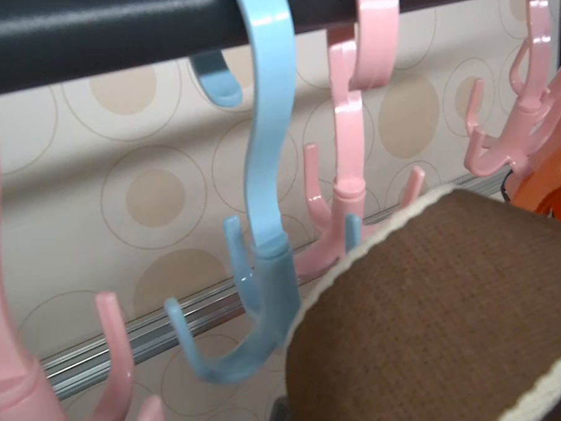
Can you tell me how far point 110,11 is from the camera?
0.08 meters

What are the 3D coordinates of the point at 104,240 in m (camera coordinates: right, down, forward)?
(-0.172, 0.026, 0.424)

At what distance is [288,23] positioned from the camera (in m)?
0.09

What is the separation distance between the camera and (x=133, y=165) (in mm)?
413

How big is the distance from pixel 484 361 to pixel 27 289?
437 millimetres

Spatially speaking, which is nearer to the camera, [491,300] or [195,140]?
[491,300]

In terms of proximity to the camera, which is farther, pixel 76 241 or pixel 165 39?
pixel 76 241

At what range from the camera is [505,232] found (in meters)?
0.08

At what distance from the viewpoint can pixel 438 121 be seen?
0.57 m

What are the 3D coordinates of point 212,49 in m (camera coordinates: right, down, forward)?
(-0.016, -0.035, 0.095)

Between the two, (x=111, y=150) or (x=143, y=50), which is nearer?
(x=143, y=50)

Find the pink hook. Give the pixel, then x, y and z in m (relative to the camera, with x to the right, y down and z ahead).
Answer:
(376,15), at (0.023, -0.043, 0.094)

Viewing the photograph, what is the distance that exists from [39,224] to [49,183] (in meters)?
0.04

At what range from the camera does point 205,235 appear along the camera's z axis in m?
0.47

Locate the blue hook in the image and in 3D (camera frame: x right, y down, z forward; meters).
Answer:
(271, 99), at (-0.002, -0.023, 0.090)

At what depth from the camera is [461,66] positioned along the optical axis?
1.821 feet

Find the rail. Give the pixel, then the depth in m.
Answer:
[67,3], 0.076 m

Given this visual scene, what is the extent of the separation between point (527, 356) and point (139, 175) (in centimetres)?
40.0

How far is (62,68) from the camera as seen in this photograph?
8.0 cm
